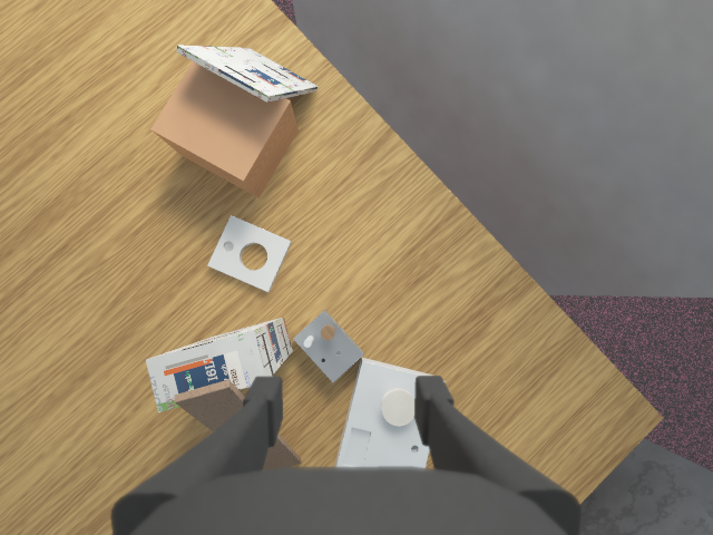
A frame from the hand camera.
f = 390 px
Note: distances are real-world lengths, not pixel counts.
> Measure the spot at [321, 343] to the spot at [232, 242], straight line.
0.176 meters
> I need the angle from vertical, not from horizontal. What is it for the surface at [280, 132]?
0 degrees
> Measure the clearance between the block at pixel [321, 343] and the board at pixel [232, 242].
0.067 meters
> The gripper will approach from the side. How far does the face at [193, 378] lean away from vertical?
90 degrees
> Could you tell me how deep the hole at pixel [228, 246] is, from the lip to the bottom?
0.006 meters
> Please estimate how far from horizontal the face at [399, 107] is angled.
90 degrees
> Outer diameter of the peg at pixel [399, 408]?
0.043 meters
